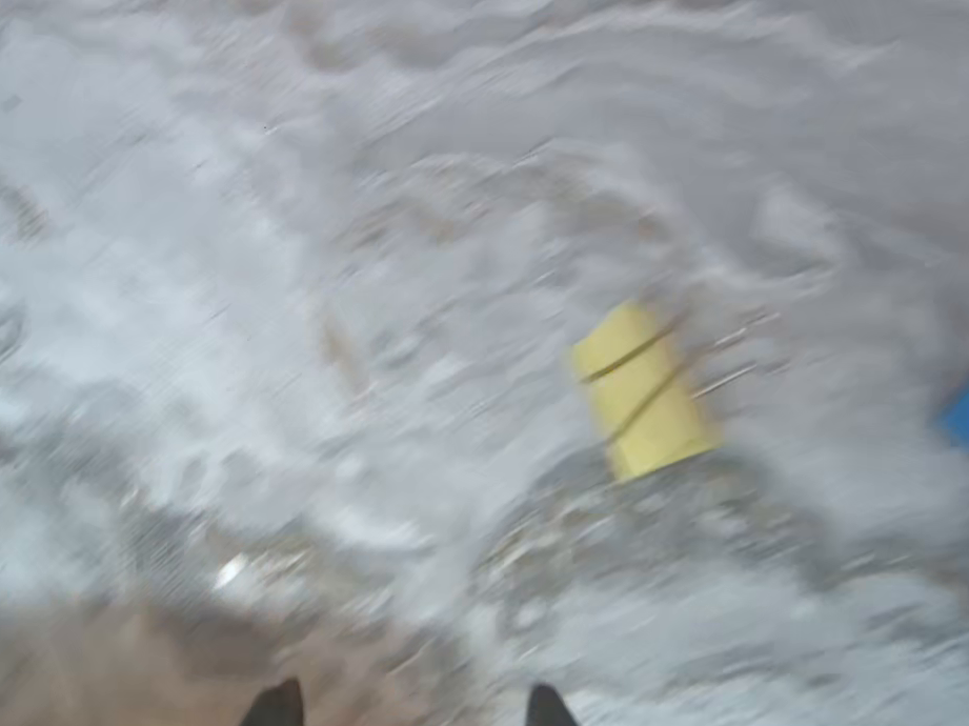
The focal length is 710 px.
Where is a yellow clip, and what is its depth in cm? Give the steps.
Position in the image: (653, 422)
Edge pixels: (612, 313), (669, 463)
Apparent size = sqrt((669 - 612)**2 + (463 - 313)**2) = 160 px
Real size ~ 5.7 cm
Depth = focal length * real size / apparent size = 710 * 5.7 / 160 = 25.3 cm
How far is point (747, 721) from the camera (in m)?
0.221
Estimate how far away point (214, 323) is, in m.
0.335
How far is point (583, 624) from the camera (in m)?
0.245
